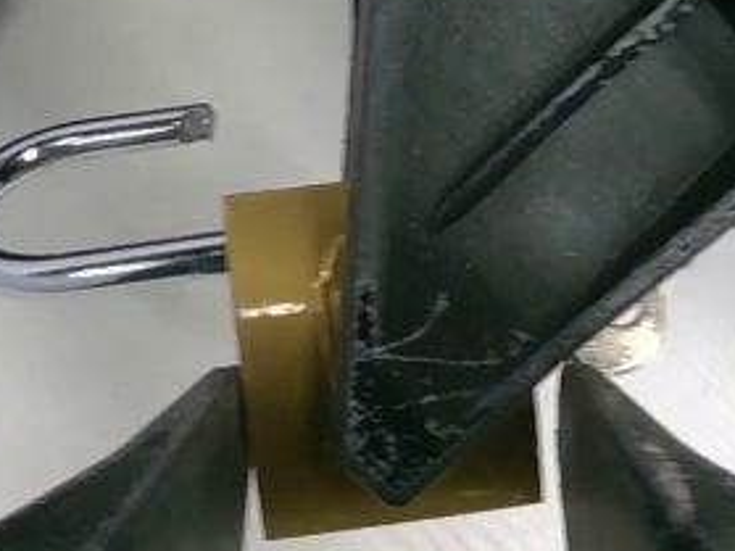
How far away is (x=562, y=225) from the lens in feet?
0.418

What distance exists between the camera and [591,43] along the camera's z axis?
0.125 meters

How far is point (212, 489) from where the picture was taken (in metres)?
0.118

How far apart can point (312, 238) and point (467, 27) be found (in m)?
0.035

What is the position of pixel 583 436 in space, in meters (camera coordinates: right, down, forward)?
(0.026, 0.019, 0.122)

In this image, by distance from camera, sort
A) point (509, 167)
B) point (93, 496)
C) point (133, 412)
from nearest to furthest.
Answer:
point (93, 496), point (509, 167), point (133, 412)

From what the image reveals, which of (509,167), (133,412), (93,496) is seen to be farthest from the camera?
(133,412)

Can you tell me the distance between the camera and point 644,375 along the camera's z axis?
0.303 meters

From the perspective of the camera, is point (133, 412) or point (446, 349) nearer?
point (446, 349)

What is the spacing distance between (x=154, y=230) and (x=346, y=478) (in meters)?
0.173

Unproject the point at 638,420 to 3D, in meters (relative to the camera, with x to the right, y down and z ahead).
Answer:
(0.031, 0.017, 0.117)

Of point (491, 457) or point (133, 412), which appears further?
point (133, 412)

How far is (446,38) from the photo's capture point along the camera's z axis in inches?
4.87

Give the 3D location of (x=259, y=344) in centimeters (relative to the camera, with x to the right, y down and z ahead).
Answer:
(-1.4, 0.9, 13.7)

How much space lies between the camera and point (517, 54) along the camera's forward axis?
125 millimetres

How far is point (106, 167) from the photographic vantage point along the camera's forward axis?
0.301 meters

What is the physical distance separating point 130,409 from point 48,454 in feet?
0.076

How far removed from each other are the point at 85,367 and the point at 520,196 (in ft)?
0.602

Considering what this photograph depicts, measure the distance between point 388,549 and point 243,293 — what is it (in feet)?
0.511

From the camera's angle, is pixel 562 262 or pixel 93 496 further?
pixel 562 262

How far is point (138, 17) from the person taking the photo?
0.321 meters

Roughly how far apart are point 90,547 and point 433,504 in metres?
0.064

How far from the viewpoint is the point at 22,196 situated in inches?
11.59
